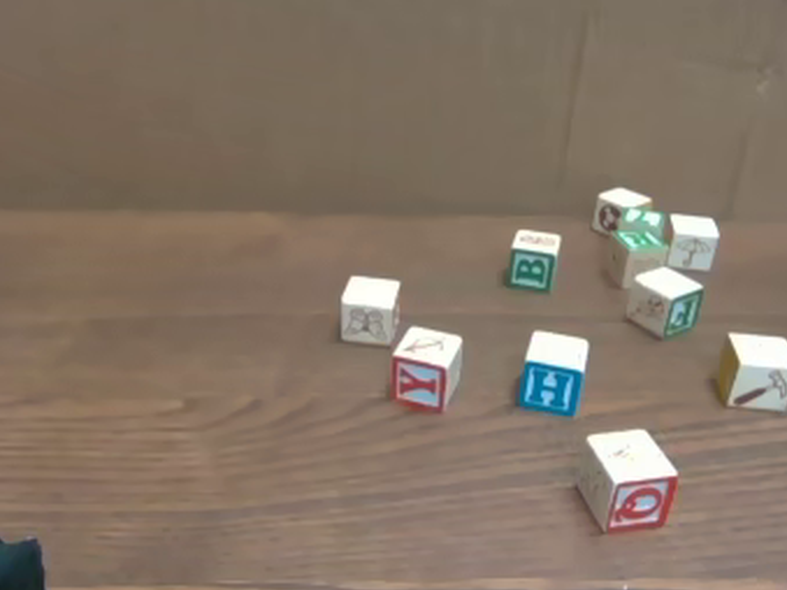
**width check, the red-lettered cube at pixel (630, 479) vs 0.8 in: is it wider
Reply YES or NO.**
YES

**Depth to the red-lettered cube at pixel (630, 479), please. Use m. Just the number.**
0.312

